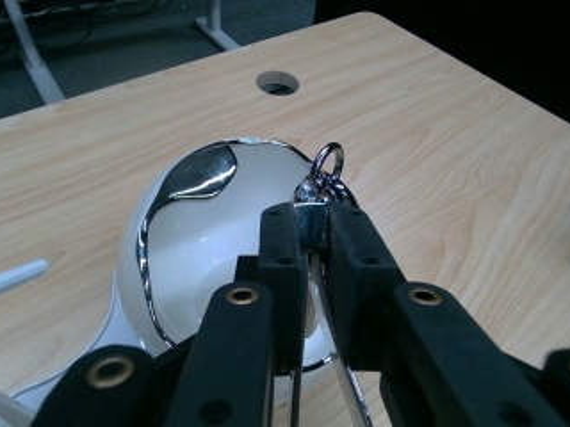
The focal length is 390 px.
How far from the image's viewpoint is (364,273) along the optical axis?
7.7 centimetres

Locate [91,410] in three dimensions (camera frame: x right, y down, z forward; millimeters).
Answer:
(-25, 25, 49)

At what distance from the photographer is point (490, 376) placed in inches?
2.11

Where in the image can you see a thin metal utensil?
(330, 168)

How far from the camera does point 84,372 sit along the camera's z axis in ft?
0.18

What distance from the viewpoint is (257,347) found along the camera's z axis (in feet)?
0.19

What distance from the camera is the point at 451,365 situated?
0.06 metres

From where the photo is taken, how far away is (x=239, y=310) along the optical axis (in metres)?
0.07

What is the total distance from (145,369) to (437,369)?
1.66 inches

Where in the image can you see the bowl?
(198, 221)

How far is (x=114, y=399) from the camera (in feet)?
0.17

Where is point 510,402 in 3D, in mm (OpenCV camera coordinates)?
(29, 24, 50)

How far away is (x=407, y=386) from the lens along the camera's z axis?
0.226 feet
